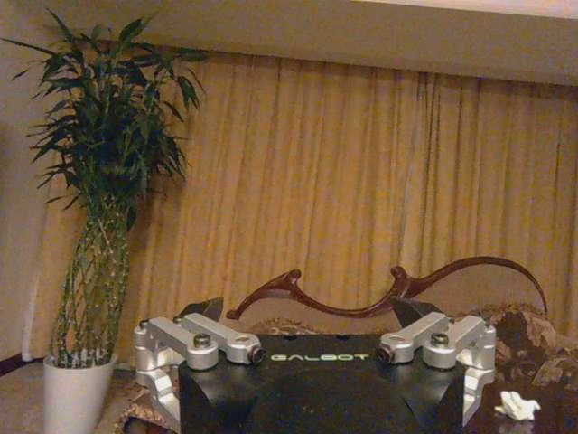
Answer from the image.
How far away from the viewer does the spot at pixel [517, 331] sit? 5.2 ft
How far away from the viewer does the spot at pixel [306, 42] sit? 7.3 ft
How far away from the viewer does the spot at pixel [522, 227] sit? 7.9 ft
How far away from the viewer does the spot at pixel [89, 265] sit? 6.0 ft
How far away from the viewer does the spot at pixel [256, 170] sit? 8.1 ft
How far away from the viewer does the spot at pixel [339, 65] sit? 8.2 ft
